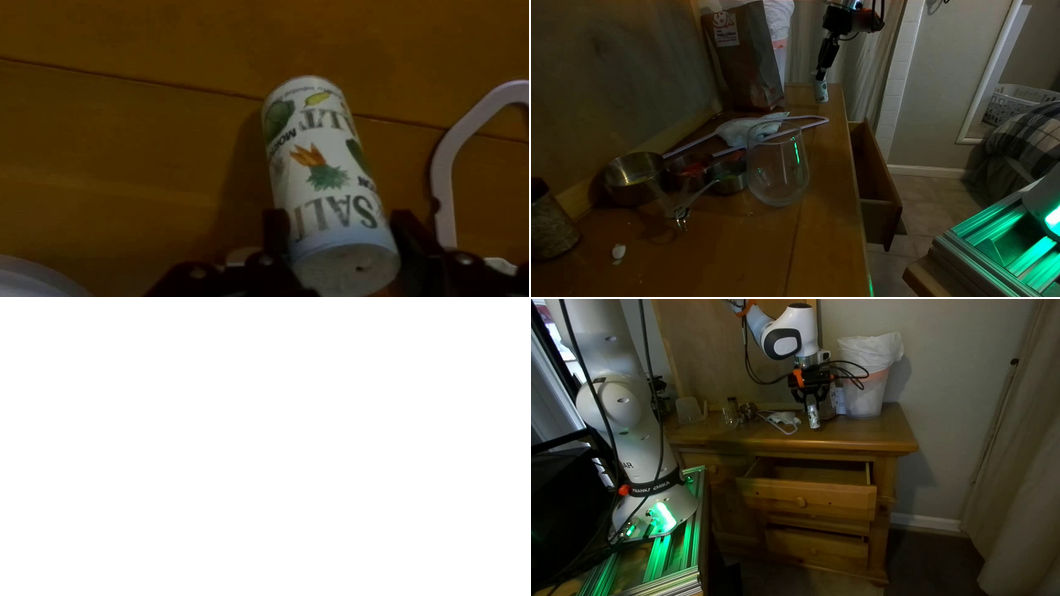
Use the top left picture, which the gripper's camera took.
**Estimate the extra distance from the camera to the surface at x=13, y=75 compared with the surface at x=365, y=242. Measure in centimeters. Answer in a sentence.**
The additional distance from the camera to the surface at x=13, y=75, beyond the surface at x=365, y=242, is 8.9 cm.

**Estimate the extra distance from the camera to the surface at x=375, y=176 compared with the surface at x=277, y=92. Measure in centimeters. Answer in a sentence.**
The additional distance from the camera to the surface at x=375, y=176, beyond the surface at x=277, y=92, is 6.2 cm.

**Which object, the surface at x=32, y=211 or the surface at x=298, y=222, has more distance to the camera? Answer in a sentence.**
Between the surface at x=298, y=222 and the surface at x=32, y=211, the one that lies farther from the camera is the surface at x=32, y=211.

